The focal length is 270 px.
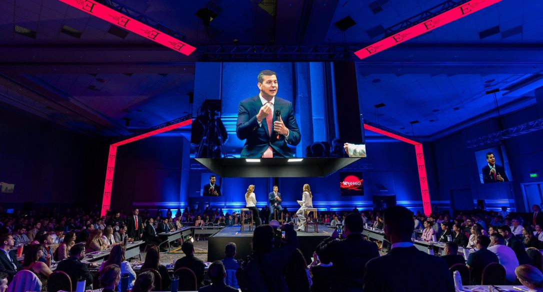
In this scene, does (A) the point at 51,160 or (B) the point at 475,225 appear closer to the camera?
(B) the point at 475,225

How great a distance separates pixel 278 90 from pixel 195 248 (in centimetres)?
774

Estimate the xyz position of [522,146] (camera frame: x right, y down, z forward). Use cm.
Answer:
(1272, 0, 1373)

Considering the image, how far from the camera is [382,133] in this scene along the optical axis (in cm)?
1298

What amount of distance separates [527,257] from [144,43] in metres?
10.5

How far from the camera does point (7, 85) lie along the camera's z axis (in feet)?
33.2

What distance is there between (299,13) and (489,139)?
1193 cm

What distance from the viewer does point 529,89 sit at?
39.5 feet

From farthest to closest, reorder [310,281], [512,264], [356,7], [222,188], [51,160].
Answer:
[222,188] > [51,160] > [356,7] > [512,264] > [310,281]

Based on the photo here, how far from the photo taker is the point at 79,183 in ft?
56.2

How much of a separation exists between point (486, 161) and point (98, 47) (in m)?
17.6

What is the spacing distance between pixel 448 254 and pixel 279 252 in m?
3.52

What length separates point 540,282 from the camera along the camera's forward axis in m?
2.73

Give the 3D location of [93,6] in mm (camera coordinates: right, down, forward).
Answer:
(-3353, -2633, 5090)

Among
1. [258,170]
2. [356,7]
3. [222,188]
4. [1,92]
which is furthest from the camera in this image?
[222,188]

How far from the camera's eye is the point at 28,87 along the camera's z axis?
10.4m

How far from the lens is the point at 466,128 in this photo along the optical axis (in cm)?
1689

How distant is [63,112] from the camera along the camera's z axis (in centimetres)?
1329

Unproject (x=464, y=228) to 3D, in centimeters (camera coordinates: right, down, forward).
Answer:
(628, 268, 880)

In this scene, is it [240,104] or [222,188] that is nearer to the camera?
[240,104]

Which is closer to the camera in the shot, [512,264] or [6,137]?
[512,264]

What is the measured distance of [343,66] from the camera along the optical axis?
752 cm

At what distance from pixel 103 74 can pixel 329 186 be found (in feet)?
51.1
